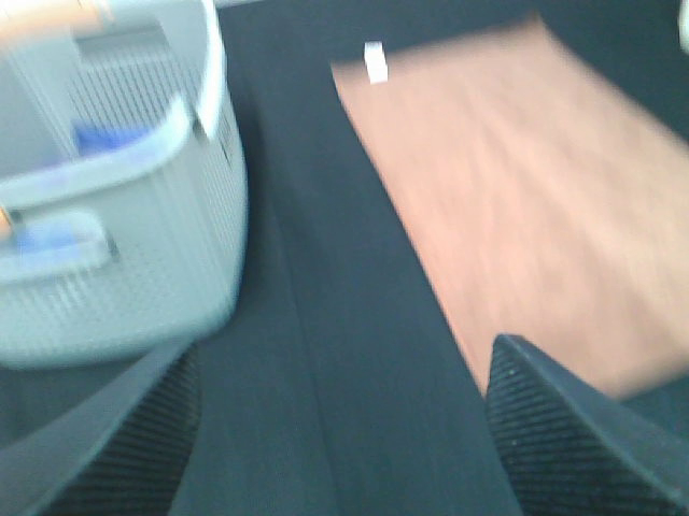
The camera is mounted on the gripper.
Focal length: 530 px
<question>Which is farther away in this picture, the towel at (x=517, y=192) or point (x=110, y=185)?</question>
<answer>towel at (x=517, y=192)</answer>
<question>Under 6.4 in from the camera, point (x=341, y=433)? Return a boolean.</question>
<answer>false</answer>
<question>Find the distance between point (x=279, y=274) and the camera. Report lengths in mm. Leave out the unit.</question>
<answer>529</answer>
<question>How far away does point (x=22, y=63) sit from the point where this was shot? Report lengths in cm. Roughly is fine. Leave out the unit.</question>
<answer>58</answer>
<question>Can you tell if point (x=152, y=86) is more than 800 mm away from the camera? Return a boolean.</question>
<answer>false</answer>
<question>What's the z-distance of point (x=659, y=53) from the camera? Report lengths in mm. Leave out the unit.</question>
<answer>736</answer>
